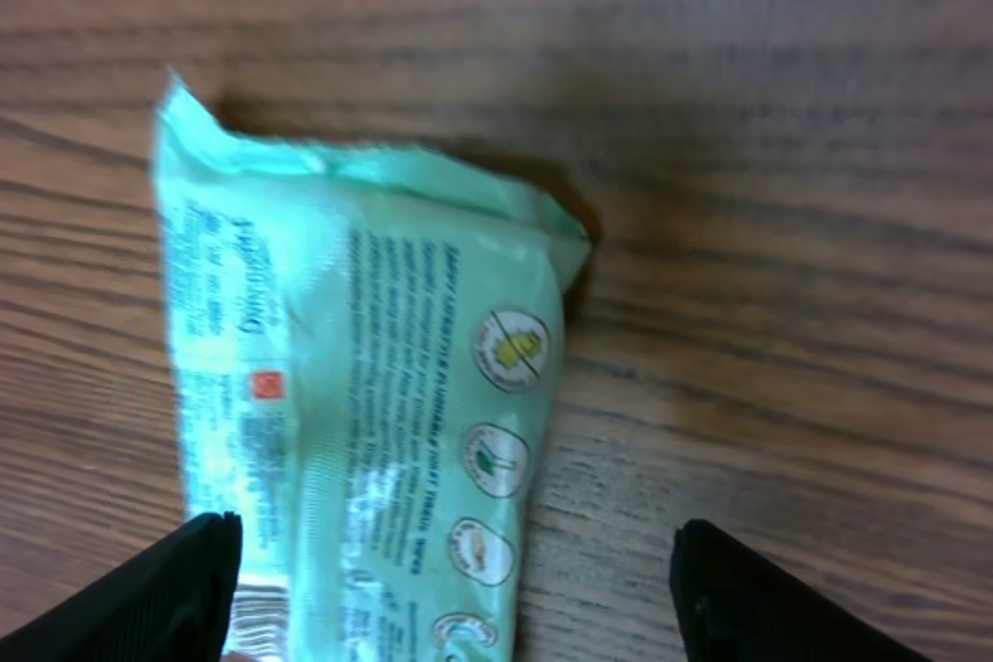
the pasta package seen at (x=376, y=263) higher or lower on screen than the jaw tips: Higher
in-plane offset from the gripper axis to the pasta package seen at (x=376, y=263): Left 0.014 meters, then up 0.039 meters
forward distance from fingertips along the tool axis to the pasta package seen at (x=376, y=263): 0.026 meters
